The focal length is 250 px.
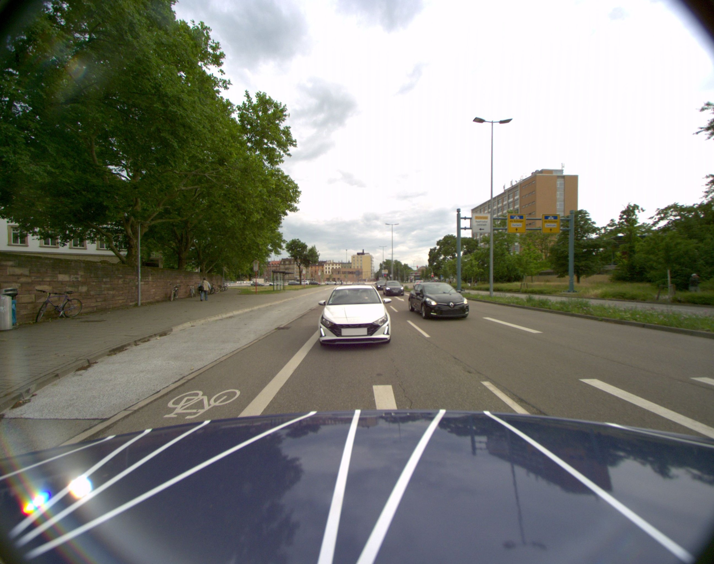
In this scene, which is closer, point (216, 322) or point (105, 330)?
point (105, 330)

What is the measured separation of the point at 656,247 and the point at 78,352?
27749 mm

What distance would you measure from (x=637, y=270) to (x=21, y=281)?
55.9 meters

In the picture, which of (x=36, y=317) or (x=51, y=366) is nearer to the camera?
(x=51, y=366)

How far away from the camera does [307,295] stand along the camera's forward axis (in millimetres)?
27787

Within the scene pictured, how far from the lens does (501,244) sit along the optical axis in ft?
172

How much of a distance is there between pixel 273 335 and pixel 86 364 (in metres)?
4.29

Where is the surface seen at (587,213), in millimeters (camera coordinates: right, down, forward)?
(32278, -10053, 35316)

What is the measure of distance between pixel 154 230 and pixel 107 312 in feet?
27.5

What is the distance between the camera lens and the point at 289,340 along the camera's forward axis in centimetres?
758

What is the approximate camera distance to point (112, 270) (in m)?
11.9

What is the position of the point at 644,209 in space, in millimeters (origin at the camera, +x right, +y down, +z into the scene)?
(37784, -9903, 33064)

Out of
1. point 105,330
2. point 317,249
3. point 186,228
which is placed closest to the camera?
point 105,330

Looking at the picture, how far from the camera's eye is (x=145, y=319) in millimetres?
9964

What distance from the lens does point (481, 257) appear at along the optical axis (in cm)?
5229

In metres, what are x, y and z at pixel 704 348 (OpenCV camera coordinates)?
(7.52, 1.38, 5.45)

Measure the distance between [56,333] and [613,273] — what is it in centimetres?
5583

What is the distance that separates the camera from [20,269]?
318 inches

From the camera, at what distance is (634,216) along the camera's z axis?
33.3 meters

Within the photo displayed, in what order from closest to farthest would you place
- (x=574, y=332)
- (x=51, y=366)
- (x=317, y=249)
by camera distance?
(x=51, y=366) < (x=574, y=332) < (x=317, y=249)

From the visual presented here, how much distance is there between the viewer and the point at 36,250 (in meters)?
37.1

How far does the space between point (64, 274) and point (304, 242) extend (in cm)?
4886

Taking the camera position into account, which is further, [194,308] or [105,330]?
[194,308]
